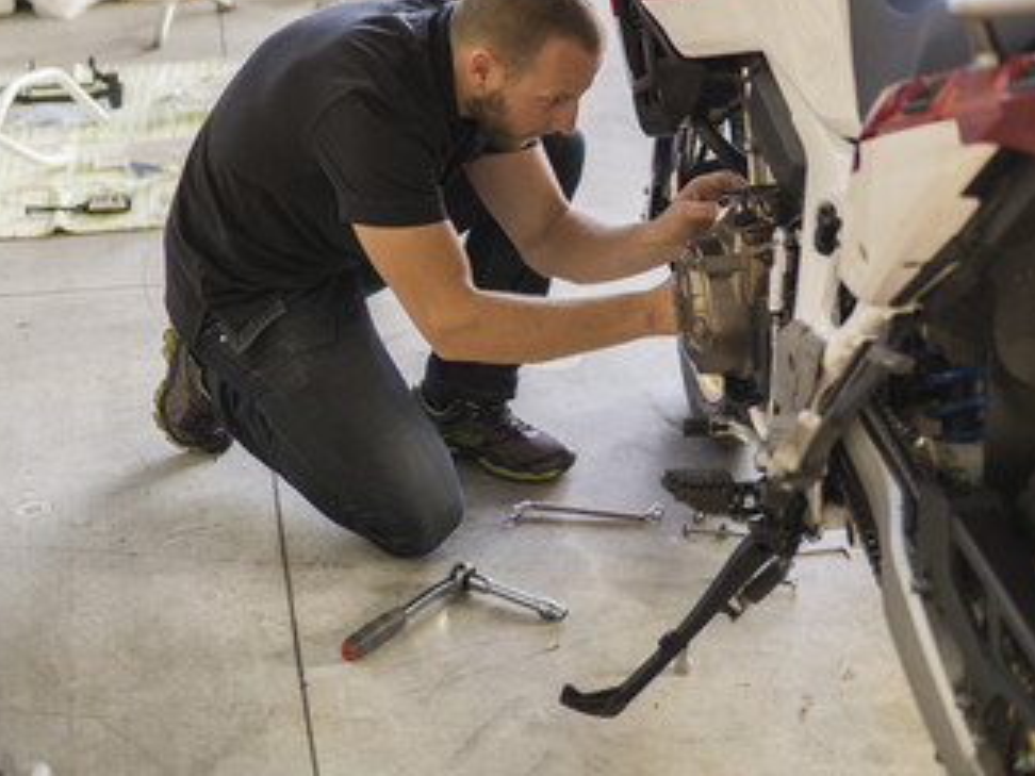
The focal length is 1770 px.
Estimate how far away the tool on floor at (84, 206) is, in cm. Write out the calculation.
Endpoints: (26, 206), (132, 206)
Actual size: about 22.6 cm
Size in pixels = 132 - 26 = 106 px
Distance from the camera = focal length * actual size / size in pixels = 1770 * 22.6 / 106 = 377.4 cm
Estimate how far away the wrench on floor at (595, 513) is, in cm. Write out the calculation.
Endpoints: (509, 510), (662, 512)
Actual size: about 23.0 cm
Size in pixels = sqrt((662 - 509)^2 + (512 - 510)^2) = 153 px
Distance from the camera = focal length * actual size / size in pixels = 1770 * 23.0 / 153 = 266.1 cm
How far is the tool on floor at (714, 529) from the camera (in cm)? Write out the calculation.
Endpoints: (682, 524), (747, 531)
Actual size: about 9.6 cm
Size in pixels = sqrt((747 - 682)^2 + (531 - 524)^2) = 65 px
Distance from the camera = focal length * actual size / size in pixels = 1770 * 9.6 / 65 = 261.4 cm
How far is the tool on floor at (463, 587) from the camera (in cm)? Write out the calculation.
Endpoints: (341, 653), (567, 609)
Actual size: about 31.0 cm
Size in pixels = sqrt((567 - 341)^2 + (653 - 609)^2) = 230 px
Distance from the camera = focal length * actual size / size in pixels = 1770 * 31.0 / 230 = 238.6 cm
